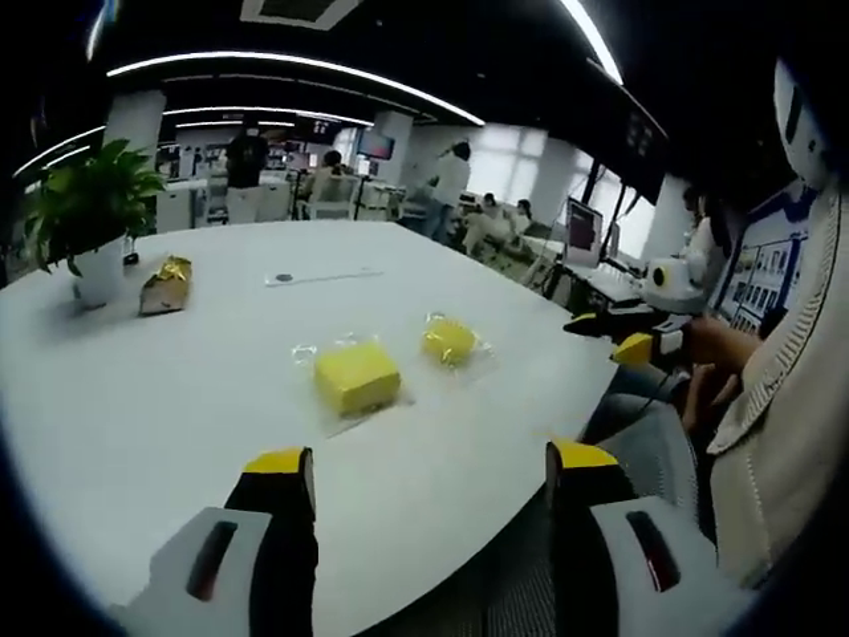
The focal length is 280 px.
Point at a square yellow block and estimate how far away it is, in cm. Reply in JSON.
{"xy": [356, 376], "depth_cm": 30.6}
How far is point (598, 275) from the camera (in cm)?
95.6
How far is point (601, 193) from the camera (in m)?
3.74
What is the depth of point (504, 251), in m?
4.37
